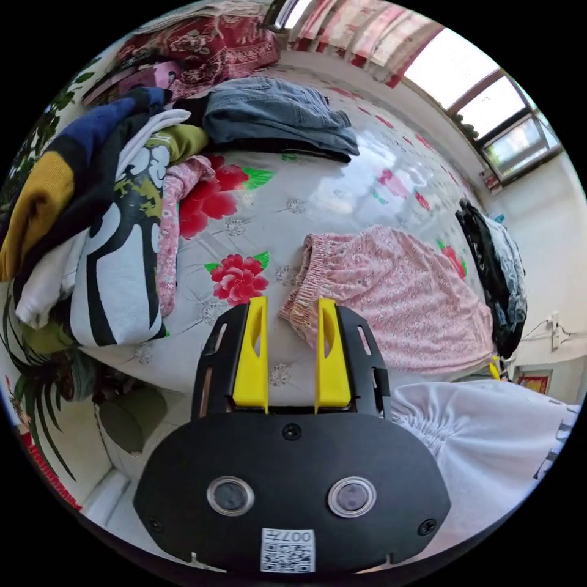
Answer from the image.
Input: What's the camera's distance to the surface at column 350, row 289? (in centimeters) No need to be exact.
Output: The depth is 22 cm.
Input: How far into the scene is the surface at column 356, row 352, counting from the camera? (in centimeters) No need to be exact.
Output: Depth: 8 cm.
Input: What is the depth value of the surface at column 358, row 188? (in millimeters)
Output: 299 mm from the camera.
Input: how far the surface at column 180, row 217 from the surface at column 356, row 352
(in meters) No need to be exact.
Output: Roughly 0.26 m.
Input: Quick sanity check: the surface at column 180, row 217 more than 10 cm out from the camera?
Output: Yes
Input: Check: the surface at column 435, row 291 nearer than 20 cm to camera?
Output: No
